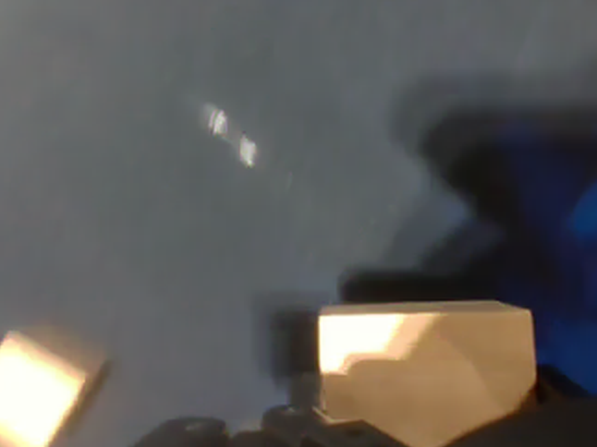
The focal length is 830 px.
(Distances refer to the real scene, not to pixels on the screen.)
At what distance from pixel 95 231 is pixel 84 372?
0.200ft

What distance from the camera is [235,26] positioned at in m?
0.33

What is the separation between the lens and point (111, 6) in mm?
336

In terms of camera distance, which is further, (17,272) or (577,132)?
(17,272)

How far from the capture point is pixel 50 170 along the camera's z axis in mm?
347

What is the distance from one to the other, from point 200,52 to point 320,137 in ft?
0.20

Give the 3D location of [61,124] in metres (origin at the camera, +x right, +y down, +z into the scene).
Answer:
(-0.098, -0.041, 0.344)

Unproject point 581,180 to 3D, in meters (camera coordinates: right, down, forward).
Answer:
(0.112, -0.017, 0.334)

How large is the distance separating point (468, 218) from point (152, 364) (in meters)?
0.14

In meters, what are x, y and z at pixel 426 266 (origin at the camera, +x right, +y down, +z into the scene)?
(0.052, 0.018, 0.342)

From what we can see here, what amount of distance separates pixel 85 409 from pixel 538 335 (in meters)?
0.19

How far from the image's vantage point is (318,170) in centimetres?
34.0

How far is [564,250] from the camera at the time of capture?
338 millimetres

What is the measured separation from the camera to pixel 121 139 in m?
0.34

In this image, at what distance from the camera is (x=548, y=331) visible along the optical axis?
343 mm

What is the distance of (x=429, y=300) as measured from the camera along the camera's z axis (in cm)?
34.4

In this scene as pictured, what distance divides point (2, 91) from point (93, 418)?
14.4 cm

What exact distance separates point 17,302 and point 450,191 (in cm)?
18.7

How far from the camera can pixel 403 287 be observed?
34.4 cm
